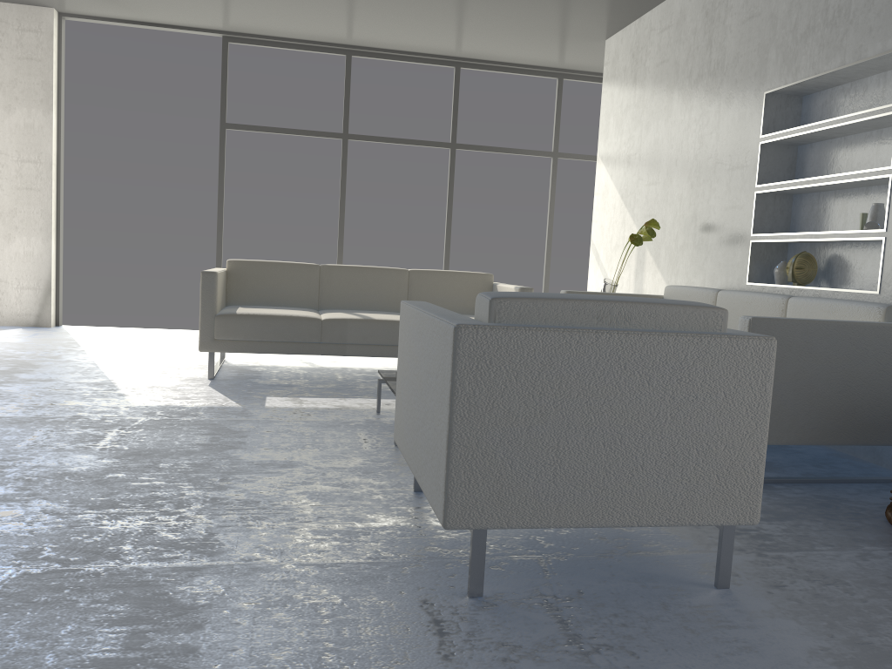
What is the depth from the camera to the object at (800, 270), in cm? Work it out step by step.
Edge pixels: (802, 251), (802, 285)
True size across the view ≈ 16.9 cm
Size in the image = 285 - 251 = 34 px
Focal length ≈ 770 px
Distance from the camera = focal length * true size / size in the image = 770 * 16.9 / 34 = 382.7 cm
